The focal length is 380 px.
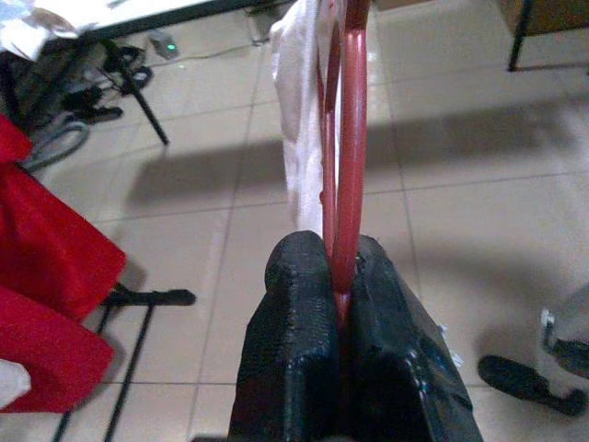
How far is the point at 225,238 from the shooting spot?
43.57 inches

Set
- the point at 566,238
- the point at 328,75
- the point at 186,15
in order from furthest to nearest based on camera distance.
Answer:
the point at 566,238 > the point at 186,15 > the point at 328,75

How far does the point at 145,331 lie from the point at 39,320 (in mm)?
351

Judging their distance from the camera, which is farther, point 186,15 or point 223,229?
point 223,229

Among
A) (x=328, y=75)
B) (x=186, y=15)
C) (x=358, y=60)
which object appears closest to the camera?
(x=358, y=60)

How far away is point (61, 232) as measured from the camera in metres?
0.751

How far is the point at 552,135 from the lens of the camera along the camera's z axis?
1.090 m

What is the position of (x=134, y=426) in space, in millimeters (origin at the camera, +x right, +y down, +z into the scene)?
(-378, 465, 851)

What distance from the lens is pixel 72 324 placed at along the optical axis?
748mm

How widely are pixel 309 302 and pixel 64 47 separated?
64.8cm

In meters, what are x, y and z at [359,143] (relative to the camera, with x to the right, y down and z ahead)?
(0.010, -0.014, 0.063)

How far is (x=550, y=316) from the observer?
53.1 centimetres

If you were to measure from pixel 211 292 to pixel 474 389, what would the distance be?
0.675 m

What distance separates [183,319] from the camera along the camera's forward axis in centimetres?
98.6

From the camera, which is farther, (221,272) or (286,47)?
(221,272)

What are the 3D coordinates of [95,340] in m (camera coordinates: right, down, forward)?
(-0.450, 0.254, 0.814)

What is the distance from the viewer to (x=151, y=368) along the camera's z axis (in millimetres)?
929

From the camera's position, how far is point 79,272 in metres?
0.807

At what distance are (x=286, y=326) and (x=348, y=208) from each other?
23 millimetres

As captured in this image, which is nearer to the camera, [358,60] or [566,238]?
[358,60]

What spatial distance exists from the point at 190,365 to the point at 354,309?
954mm

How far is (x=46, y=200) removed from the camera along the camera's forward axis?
27.99 inches

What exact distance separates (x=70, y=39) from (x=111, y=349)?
26.18 inches
